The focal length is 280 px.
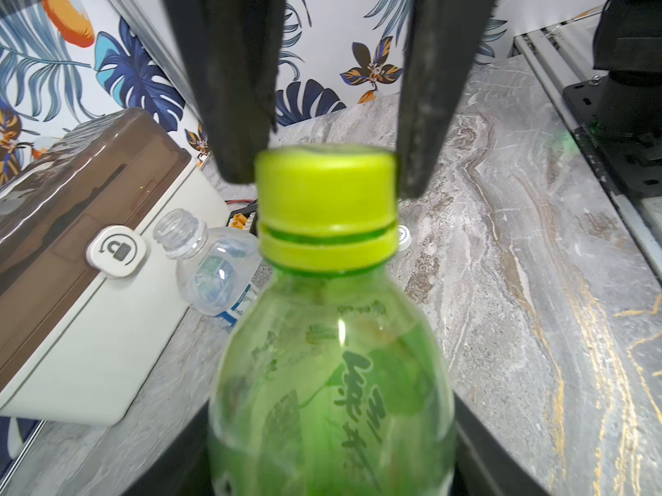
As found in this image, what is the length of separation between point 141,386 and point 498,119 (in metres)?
0.606

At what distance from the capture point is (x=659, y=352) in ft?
0.681

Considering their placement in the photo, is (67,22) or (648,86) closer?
(648,86)

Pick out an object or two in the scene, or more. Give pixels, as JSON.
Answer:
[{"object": "yellow cap", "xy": [326, 201]}, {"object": "green bottle", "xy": [332, 365]}]

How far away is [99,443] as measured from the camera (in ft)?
1.148

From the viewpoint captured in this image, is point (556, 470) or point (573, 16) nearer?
point (556, 470)

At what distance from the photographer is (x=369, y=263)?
66mm

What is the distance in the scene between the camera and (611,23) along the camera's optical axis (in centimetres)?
24.4

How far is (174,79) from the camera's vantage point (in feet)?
2.238

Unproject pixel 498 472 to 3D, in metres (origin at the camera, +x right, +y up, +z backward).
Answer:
(0.041, -0.051, -0.069)

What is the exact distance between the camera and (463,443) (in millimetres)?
74

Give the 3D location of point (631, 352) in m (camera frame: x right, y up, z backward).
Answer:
(0.232, -0.075, -0.214)

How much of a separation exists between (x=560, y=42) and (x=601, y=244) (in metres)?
0.390

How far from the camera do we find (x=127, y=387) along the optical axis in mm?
349

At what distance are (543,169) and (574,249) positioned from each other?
112 mm

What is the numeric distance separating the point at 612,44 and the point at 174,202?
20.21 inches

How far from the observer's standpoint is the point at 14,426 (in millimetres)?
393

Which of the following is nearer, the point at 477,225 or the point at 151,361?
the point at 477,225
